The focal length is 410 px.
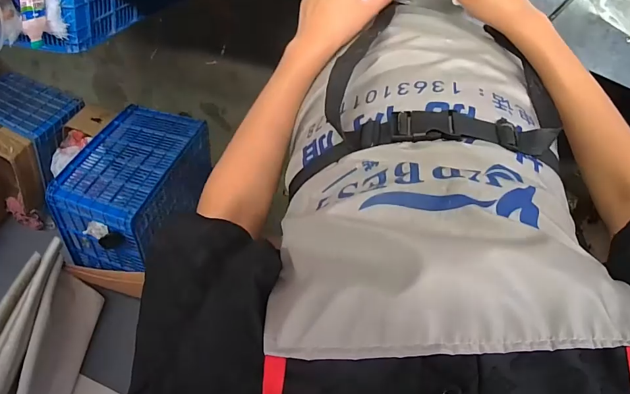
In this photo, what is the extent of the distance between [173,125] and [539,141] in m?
1.622

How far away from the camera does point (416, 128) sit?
12.55 inches

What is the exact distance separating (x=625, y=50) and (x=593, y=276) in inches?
20.64

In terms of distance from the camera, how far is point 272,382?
0.602 feet

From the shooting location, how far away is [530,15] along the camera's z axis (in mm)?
357

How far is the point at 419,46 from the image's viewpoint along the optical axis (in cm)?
39.6

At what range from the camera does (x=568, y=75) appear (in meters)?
0.345

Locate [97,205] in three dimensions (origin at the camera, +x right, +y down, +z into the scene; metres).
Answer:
(-0.756, 0.060, 1.268)

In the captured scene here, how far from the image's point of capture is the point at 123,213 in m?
1.264

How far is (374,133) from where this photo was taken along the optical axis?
0.338m

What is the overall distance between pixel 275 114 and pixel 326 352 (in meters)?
0.293

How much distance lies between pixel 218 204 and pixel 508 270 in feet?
0.935

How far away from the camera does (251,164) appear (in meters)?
0.405

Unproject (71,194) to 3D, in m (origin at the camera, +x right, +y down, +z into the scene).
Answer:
(-0.869, 0.029, 1.264)

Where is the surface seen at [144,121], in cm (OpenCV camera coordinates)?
(-78.1, -31.7, 171.0)

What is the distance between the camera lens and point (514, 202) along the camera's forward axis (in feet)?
0.841
